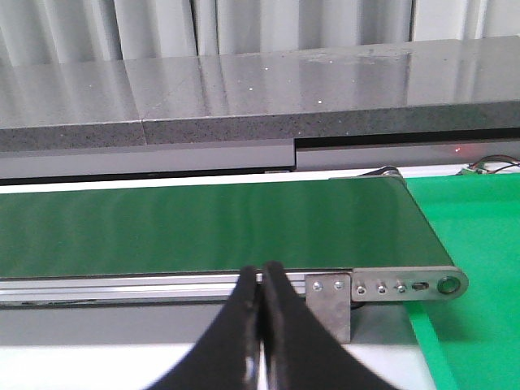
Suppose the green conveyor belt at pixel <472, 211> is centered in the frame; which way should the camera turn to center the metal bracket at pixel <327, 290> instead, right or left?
left

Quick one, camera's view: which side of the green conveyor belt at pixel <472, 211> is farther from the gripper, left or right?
right

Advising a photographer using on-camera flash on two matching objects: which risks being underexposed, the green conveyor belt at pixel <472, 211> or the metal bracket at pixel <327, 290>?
the green conveyor belt

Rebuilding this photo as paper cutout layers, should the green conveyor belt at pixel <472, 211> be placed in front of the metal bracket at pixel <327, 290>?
no

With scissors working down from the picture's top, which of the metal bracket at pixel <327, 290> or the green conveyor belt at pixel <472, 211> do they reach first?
the green conveyor belt

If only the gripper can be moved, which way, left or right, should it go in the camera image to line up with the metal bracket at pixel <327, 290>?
right

